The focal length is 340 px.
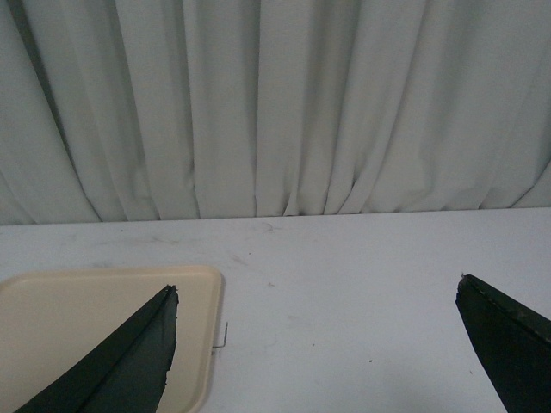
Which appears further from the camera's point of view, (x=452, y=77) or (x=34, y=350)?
(x=452, y=77)

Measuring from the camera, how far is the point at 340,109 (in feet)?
1.64

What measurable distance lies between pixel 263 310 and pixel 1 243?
0.46 metres

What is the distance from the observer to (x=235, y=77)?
462mm

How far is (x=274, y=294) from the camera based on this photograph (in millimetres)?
457

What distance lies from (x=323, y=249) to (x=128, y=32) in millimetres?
399

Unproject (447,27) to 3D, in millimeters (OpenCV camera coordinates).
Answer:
(226, -241, 448)

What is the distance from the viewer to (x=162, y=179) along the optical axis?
0.55 metres

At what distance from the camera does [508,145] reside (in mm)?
552

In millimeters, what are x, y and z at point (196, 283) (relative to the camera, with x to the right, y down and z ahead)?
(-110, 101, 475)

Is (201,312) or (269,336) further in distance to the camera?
(201,312)

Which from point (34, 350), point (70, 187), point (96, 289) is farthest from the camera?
point (70, 187)

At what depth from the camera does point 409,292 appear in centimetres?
45.7

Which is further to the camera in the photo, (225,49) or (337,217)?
(337,217)

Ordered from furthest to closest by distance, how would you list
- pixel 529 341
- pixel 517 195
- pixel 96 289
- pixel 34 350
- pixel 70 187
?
pixel 517 195 → pixel 70 187 → pixel 96 289 → pixel 34 350 → pixel 529 341

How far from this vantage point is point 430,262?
51.1 centimetres

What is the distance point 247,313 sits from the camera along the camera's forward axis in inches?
16.89

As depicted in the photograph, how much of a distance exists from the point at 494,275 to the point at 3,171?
750mm

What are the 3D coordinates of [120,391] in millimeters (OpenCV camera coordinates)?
(-31, 36, 68)

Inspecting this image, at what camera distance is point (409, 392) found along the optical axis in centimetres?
33.7

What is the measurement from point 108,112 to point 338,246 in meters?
0.39

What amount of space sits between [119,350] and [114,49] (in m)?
0.48

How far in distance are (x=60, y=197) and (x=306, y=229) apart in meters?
0.41
